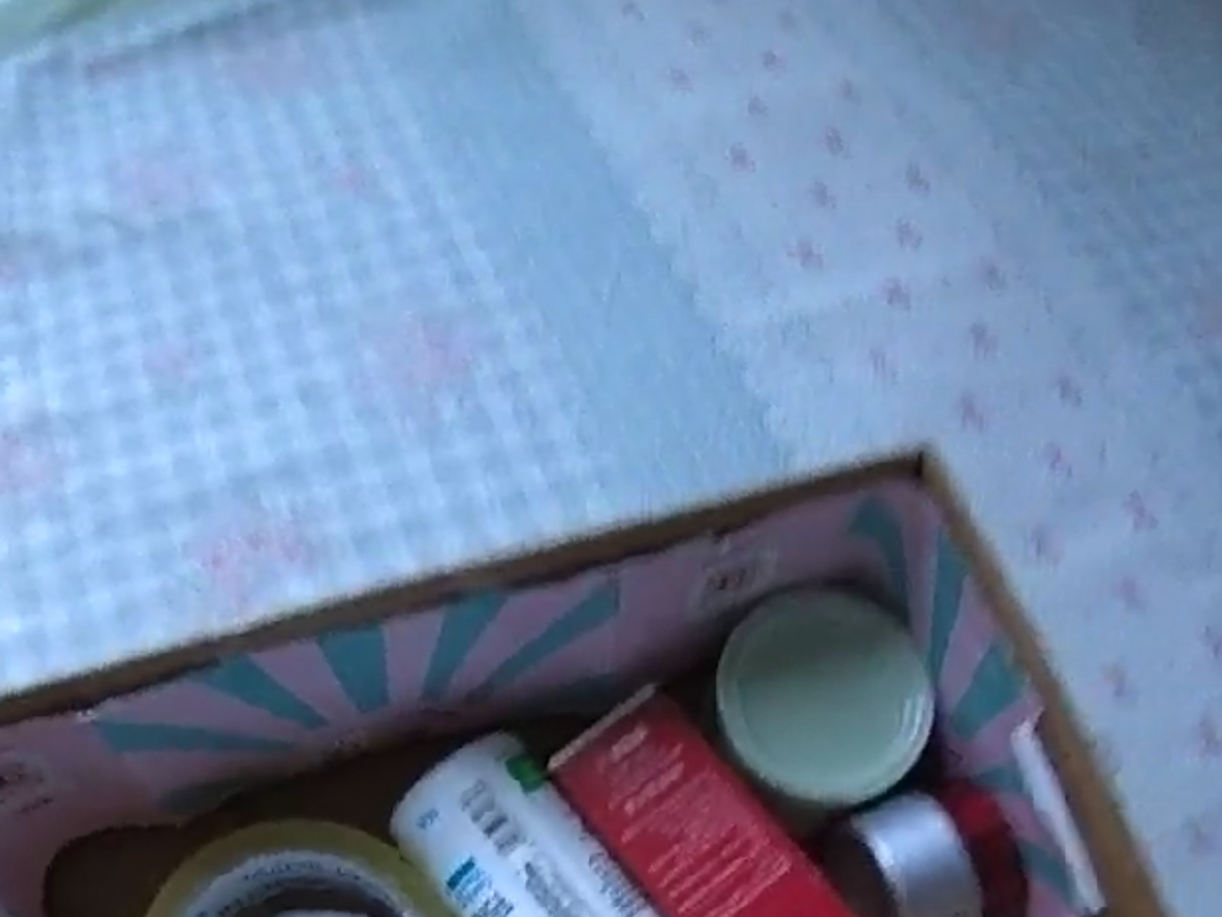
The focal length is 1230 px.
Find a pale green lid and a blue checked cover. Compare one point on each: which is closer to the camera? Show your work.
Pale green lid: at (828, 677), depth ≈ 36.9 cm
Blue checked cover: at (560, 251), depth ≈ 49.1 cm
Compare the depths: 36.9 < 49.1
Answer: pale green lid
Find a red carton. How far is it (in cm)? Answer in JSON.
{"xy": [707, 864], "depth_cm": 34.8}
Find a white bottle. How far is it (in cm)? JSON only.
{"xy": [516, 852], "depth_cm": 34.3}
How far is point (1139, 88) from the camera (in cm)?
54.4
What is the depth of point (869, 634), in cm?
37.5
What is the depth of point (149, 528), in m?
0.44
